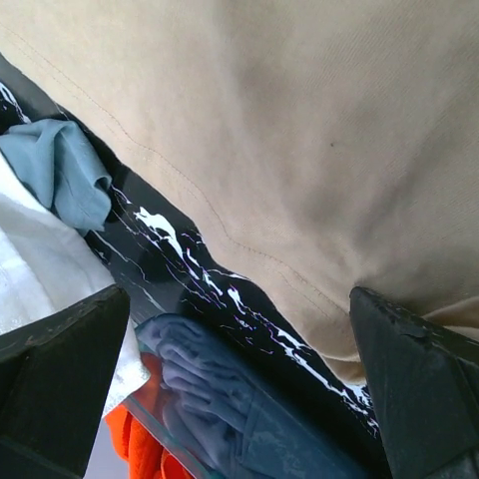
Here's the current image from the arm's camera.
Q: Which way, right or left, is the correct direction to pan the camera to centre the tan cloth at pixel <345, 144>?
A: right
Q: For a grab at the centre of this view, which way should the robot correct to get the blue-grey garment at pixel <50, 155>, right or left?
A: left
